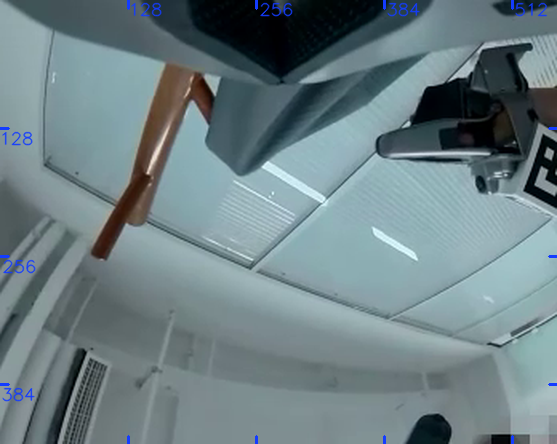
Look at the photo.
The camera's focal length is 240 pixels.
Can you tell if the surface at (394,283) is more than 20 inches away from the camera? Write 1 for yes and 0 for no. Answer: 1
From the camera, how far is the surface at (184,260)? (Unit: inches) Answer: 44 inches
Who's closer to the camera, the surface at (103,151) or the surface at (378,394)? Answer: The surface at (103,151)
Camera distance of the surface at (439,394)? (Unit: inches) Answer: 108 inches
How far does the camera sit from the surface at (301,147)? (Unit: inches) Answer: 28 inches
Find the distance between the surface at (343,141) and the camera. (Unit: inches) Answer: 27 inches
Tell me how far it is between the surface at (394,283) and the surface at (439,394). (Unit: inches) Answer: 124 inches
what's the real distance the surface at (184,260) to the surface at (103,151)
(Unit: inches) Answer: 24 inches
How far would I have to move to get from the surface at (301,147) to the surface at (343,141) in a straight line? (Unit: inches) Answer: 5 inches
